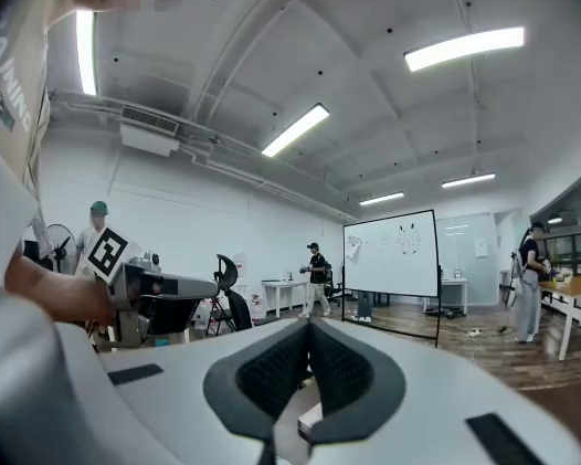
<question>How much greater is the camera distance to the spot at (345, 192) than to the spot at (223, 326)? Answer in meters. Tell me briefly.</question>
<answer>The depth of the spot at (345, 192) exceeds that of the spot at (223, 326) by 2.32 m.</answer>
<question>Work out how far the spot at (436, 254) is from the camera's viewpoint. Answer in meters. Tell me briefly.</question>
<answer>The z-distance from the camera to the spot at (436, 254) is 1.26 m.</answer>
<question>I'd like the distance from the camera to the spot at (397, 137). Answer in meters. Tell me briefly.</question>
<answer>The camera is separated from the spot at (397, 137) by 2.86 m.</answer>
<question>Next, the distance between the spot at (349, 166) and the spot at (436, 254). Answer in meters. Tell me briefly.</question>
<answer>The spot at (349, 166) and the spot at (436, 254) are 3.57 m apart.</answer>
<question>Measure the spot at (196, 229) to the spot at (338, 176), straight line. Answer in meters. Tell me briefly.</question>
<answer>Measured in 3D, the distance from the spot at (196, 229) to the spot at (338, 176) is 4.04 m.</answer>
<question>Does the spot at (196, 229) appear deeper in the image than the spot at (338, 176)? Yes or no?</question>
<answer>No.</answer>
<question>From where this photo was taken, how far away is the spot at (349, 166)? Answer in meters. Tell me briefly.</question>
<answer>The range from the camera to the spot at (349, 166) is 4.19 m.</answer>
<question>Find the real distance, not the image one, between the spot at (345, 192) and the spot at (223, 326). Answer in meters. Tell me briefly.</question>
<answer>The spot at (345, 192) and the spot at (223, 326) sit about 4.60 m from each other.</answer>
